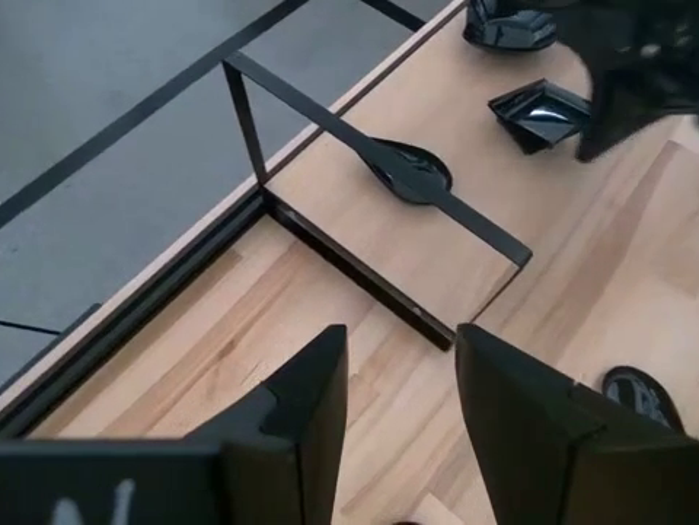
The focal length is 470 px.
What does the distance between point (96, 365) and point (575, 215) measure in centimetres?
43.2

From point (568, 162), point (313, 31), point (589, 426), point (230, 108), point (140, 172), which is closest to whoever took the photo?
point (589, 426)

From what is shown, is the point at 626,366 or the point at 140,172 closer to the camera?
the point at 626,366

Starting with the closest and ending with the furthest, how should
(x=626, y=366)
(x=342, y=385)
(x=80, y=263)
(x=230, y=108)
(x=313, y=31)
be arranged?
(x=342, y=385) → (x=626, y=366) → (x=80, y=263) → (x=230, y=108) → (x=313, y=31)

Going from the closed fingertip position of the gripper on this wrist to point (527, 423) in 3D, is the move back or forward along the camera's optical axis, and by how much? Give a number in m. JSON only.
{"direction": "back", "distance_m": 0.039}

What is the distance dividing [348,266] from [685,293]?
29.3 centimetres

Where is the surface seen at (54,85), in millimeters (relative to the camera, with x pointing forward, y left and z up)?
(1609, 996, 598)

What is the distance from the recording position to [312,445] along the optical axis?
6.5 cm

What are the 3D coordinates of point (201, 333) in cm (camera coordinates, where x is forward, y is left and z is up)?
(38.6, 12.0, -5.8)

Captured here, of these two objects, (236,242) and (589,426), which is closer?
(589,426)

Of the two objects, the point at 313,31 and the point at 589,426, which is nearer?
the point at 589,426

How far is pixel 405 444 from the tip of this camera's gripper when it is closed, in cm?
26.7

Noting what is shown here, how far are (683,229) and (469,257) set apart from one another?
0.741 feet

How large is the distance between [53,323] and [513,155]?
1.28 metres

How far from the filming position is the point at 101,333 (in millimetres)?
368

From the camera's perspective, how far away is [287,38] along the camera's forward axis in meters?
1.71

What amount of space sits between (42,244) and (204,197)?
1.527ft

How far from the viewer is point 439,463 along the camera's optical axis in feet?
1.12

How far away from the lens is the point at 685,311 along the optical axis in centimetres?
39.0

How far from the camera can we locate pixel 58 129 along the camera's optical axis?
152.9cm

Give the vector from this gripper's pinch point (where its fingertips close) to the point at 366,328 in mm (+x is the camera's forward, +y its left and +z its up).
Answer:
(277, -1, -34)

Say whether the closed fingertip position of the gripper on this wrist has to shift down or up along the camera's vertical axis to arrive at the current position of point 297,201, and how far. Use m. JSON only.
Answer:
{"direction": "up", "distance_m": 0.069}

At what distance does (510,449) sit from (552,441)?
15 mm

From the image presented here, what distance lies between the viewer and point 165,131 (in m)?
1.52

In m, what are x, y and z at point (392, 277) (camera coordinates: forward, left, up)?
(0.357, -0.033, -0.012)

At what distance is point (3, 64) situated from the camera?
1.65 metres

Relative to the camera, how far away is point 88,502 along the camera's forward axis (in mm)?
36
